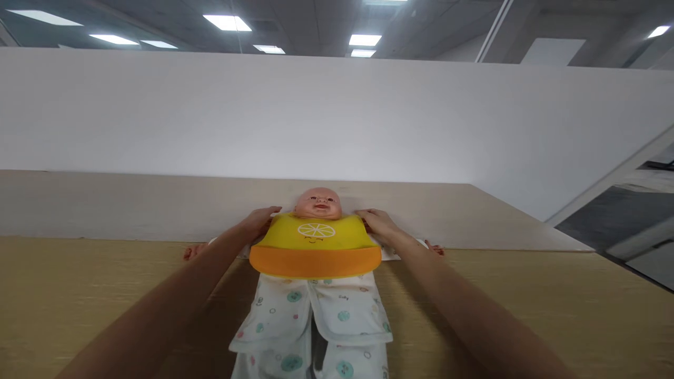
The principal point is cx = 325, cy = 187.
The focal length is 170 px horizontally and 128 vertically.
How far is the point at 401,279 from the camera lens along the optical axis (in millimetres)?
312

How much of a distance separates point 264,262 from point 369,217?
0.220 meters

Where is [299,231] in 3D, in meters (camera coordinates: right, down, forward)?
(-0.049, 0.112, 0.330)

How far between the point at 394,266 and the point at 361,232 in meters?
0.106

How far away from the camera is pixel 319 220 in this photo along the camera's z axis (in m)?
0.389

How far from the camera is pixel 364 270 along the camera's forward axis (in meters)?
0.256

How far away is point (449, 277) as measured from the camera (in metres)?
0.249

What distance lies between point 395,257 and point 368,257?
104 millimetres

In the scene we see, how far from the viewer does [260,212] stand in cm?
36.5

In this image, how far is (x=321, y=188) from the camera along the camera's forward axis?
1.390 ft

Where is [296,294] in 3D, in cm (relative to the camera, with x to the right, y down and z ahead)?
(-3.7, 18.2, 22.0)

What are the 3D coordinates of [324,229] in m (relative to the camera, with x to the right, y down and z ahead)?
(-0.001, 0.108, 0.333)

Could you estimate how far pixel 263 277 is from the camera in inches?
10.15

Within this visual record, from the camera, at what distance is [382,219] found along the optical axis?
1.146 ft

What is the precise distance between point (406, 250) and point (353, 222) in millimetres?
129

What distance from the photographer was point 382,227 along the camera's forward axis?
328mm
